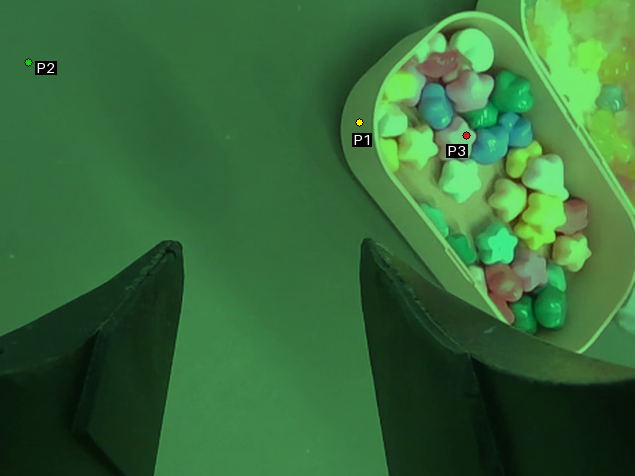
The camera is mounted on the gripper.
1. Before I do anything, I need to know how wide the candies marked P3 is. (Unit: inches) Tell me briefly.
0.9 inches or so.
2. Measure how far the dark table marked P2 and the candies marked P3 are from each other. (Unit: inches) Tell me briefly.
Best guess: 8.6 inches.
